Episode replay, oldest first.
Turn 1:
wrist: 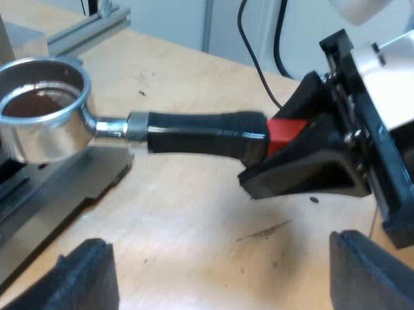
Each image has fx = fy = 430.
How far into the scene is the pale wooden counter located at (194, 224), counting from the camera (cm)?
41.1 cm.
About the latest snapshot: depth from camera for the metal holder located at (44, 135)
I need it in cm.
22.7 cm.
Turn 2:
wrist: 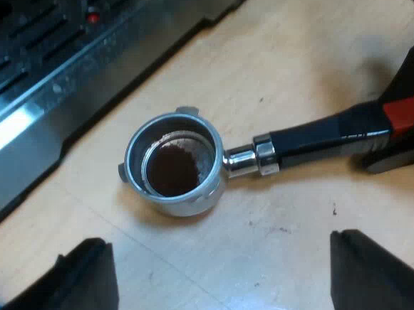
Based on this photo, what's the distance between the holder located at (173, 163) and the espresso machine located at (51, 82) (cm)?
8.9 cm.
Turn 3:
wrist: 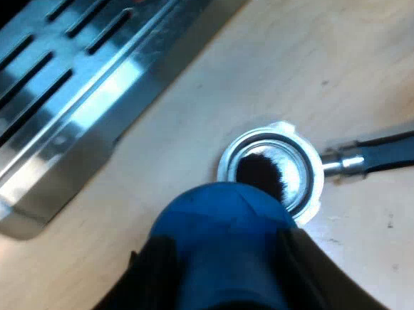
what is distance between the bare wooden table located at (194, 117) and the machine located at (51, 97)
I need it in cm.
9.5 cm.
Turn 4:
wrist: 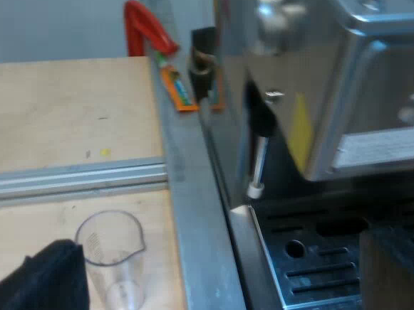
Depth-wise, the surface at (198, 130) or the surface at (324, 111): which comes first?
The surface at (324, 111).
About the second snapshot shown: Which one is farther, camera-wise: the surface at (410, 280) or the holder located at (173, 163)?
The holder located at (173, 163).
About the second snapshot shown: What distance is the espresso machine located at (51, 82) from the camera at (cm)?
26.8 cm.
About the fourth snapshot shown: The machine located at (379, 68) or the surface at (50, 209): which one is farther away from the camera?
The surface at (50, 209).
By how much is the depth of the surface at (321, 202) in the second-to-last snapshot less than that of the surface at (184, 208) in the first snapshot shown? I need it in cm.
14.1 cm.
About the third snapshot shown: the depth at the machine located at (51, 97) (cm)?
24.4 cm.
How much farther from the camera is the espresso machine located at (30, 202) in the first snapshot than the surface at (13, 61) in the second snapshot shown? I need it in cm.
6.9 cm.
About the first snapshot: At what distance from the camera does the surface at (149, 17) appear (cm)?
129.6 cm.
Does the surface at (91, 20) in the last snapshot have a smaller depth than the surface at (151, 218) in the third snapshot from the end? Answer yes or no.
No.
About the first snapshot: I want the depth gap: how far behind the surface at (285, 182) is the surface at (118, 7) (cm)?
46.5 cm.
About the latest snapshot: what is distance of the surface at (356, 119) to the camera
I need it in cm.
21.3 cm.
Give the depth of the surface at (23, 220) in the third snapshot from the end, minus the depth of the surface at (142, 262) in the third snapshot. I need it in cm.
18.0 cm.
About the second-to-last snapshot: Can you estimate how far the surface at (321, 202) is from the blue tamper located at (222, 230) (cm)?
18.1 cm.
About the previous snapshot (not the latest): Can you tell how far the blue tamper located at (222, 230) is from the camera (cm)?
11.8 cm.
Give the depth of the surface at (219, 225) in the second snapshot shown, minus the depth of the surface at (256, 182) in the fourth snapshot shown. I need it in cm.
-12.4 cm.
